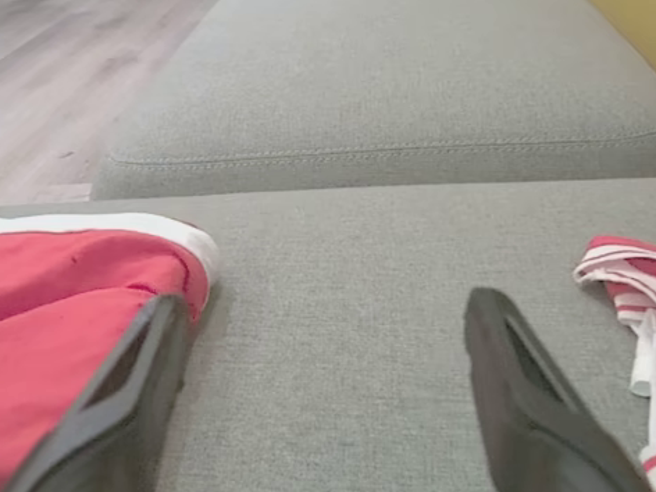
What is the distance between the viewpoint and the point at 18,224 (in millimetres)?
328

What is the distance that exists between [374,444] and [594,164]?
40.0 cm

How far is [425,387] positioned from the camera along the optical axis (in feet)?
0.880

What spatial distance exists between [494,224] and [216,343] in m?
0.172

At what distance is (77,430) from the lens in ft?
0.267

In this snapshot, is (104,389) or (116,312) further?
(116,312)

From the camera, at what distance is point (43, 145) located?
153.9 centimetres

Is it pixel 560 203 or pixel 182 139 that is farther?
pixel 182 139

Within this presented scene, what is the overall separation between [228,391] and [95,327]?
0.058 m

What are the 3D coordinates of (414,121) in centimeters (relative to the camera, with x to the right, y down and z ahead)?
(7.4, -10.6, 58.8)

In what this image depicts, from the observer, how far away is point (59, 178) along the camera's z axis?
4.513 feet

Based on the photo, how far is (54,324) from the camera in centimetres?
25.8

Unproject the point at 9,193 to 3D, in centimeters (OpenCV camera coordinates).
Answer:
(-62.9, -10.3, 133.9)

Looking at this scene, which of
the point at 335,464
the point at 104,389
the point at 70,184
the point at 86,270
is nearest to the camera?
the point at 104,389

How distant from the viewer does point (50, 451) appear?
3.06 inches

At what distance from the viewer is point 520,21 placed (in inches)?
29.44

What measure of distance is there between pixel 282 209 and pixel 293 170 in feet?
0.543

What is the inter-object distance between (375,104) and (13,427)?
1.491ft

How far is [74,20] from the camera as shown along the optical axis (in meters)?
2.556

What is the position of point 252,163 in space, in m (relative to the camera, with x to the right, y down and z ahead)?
(-0.065, -0.071, 0.590)

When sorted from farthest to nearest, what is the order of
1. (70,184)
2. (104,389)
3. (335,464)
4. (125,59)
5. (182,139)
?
(125,59)
(70,184)
(182,139)
(335,464)
(104,389)

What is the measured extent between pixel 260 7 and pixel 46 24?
1974 millimetres

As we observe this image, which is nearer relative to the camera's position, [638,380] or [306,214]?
[638,380]
